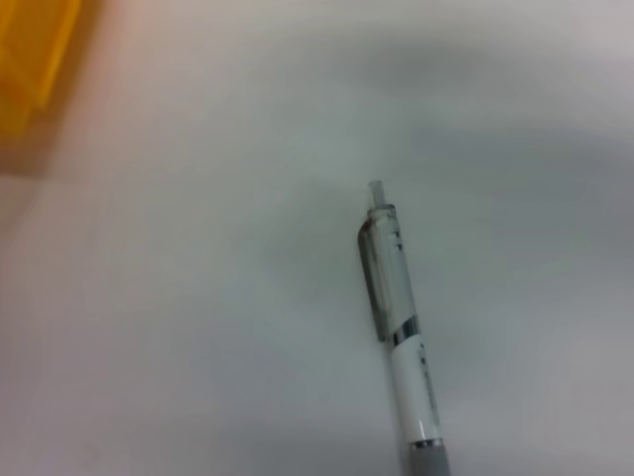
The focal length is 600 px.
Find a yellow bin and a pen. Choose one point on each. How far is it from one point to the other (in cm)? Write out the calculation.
Yellow bin: at (36, 27), depth ≈ 20.9 cm
Pen: at (383, 262), depth ≈ 22.3 cm
Gap in the image plane ≈ 14.6 cm
Depth gap = 22.3 − 20.9 = 1.4 cm
Total distance = √(gap in the image plane² + depth gap²) = √(14.6² + 1.4²) = 14.7 cm
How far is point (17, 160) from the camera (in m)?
0.241
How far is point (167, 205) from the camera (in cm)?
23.5
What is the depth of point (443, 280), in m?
0.224
